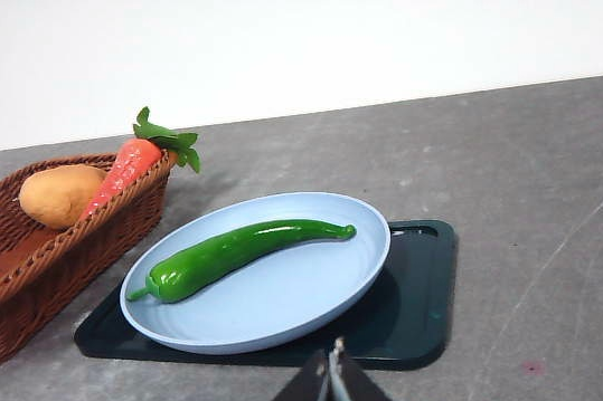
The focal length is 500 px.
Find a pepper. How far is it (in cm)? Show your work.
Pixel: (238, 255)
Opposite edges: (128, 294), (325, 221)
Size in the image = sqrt((325 - 128)^2 + (294 - 221)^2) = 210 px
True size: about 15.8 cm
Depth = focal length * true size / size in the image = 500 * 15.8 / 210 = 37.6 cm
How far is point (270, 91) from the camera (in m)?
0.739
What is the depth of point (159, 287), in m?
0.361
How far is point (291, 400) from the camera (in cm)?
10.0
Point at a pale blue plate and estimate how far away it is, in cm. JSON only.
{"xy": [298, 324], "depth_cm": 29.6}
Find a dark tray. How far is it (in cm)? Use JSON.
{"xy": [410, 301], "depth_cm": 33.7}
